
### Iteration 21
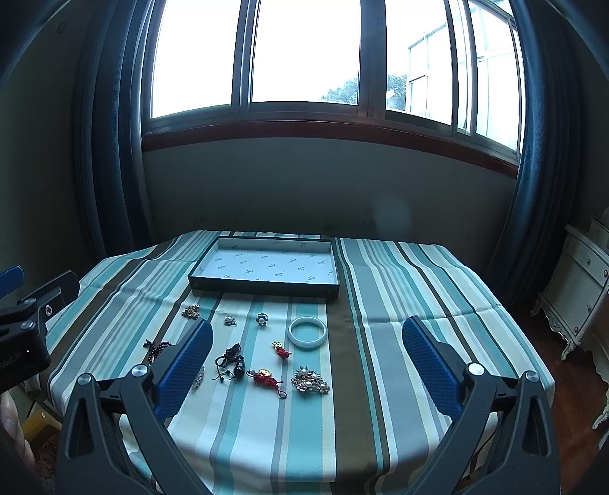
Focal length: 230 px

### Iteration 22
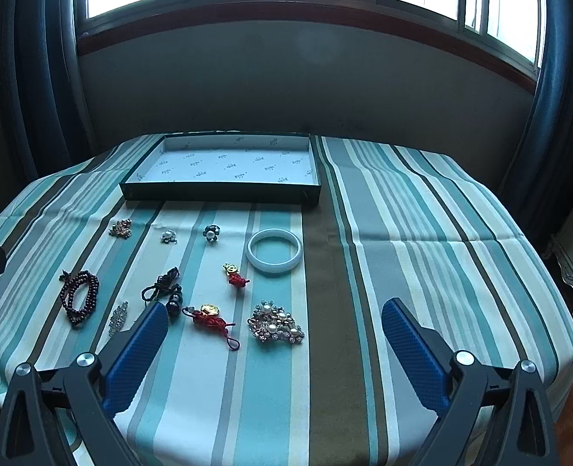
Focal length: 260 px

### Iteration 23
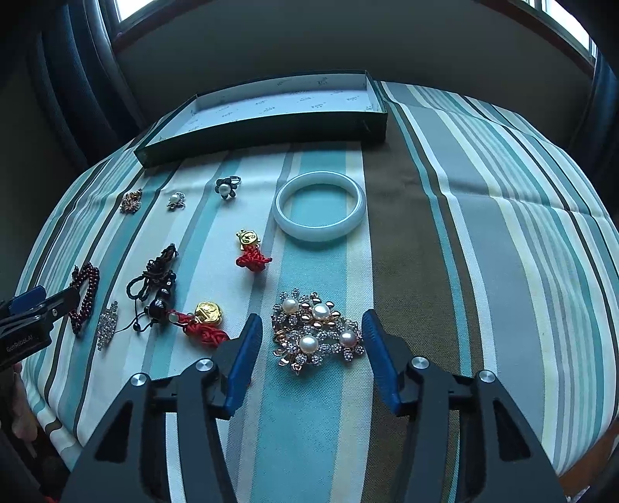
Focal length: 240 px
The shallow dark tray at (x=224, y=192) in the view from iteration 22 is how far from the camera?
0.391 metres.
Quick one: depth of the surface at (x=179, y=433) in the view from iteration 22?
0.160 metres.
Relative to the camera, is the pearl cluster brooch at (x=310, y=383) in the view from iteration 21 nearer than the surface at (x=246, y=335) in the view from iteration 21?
Yep.
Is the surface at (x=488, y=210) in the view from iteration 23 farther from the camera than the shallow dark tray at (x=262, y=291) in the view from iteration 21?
Nope.
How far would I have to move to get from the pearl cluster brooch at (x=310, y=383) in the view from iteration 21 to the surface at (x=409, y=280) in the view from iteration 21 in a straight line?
0.386 metres.
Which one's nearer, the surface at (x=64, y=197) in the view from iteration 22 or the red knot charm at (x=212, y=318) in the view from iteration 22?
The red knot charm at (x=212, y=318) in the view from iteration 22.
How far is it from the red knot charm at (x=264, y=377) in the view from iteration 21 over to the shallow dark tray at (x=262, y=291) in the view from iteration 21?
0.211 metres.
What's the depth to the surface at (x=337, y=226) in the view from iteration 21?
1.052 metres.
